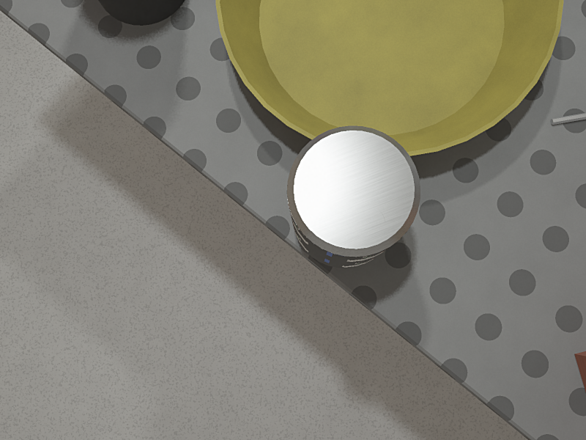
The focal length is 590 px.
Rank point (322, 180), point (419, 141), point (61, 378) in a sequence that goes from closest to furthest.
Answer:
1. point (322, 180)
2. point (419, 141)
3. point (61, 378)

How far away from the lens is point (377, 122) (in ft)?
1.43

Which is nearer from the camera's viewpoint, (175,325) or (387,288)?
(387,288)

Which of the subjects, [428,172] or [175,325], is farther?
[175,325]

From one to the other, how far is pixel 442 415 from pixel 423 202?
2.960 feet

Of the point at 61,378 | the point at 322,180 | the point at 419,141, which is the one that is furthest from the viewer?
the point at 61,378

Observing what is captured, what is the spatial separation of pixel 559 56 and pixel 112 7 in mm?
336

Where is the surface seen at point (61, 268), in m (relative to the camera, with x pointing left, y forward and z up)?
(0.501, 1.272, -0.105)

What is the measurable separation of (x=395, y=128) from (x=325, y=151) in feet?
0.42

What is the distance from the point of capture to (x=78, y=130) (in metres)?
1.31

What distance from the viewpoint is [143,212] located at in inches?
50.55

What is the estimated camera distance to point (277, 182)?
43.7cm

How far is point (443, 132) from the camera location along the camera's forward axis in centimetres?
41.3

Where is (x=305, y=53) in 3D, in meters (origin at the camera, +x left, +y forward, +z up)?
(-0.010, 0.446, 0.126)

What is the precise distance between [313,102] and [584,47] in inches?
8.22

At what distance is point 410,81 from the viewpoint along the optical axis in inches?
17.34

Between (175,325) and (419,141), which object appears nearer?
(419,141)

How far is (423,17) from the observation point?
44.7 centimetres

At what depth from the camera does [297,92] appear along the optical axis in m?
0.44

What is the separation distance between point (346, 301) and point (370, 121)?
33.27 inches

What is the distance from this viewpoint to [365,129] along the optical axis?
12.96 inches

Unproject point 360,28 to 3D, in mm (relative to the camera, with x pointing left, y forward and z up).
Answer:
(-51, 448, 146)

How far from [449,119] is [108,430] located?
1064 mm
